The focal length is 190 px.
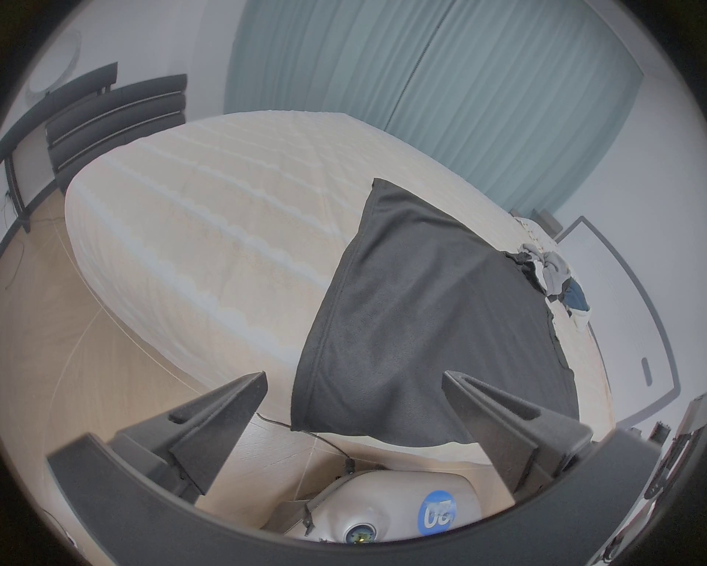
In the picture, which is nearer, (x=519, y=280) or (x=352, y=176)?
(x=352, y=176)

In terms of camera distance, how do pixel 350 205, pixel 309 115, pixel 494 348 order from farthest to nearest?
pixel 309 115 > pixel 350 205 > pixel 494 348

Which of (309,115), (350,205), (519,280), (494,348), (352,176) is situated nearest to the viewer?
(494,348)

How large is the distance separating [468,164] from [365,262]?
167.3 centimetres

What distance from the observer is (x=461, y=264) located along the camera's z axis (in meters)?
0.296

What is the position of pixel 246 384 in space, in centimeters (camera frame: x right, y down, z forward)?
(-4.8, 4.6, 7.4)

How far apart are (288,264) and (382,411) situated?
15.7 cm

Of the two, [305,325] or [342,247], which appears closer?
[305,325]

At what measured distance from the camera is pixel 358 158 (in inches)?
17.46

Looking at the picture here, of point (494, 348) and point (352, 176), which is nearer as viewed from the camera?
point (494, 348)

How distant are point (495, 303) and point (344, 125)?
897 millimetres

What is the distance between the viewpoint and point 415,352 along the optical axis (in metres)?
0.166

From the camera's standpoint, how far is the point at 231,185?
0.216 meters

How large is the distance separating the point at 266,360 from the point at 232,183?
23.7 centimetres

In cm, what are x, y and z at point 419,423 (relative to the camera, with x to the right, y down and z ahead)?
(5.9, 12.3, 14.0)

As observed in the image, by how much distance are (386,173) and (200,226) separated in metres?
0.437

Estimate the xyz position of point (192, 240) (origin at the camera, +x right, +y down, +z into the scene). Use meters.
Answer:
(-0.158, -0.043, 0.153)

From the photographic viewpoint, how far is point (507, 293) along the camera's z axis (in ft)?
1.071

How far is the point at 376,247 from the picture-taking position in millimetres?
232

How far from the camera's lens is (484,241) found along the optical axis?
1.399 ft

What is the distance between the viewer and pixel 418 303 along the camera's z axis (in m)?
0.202

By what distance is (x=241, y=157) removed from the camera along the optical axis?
26.6cm

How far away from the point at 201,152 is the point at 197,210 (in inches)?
7.37
